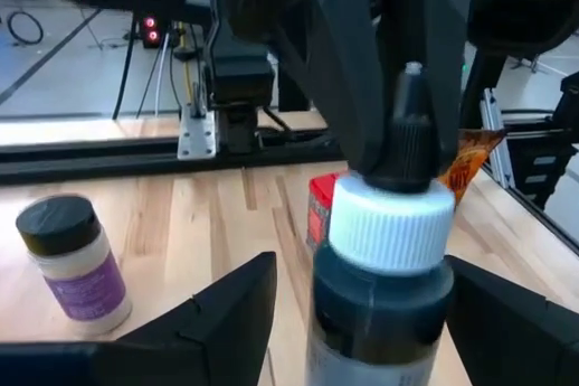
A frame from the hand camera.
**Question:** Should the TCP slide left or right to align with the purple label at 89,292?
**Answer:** left

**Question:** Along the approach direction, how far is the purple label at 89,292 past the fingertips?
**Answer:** 13.3 cm

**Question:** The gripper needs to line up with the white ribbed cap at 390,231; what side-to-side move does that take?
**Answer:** right 0.4 cm

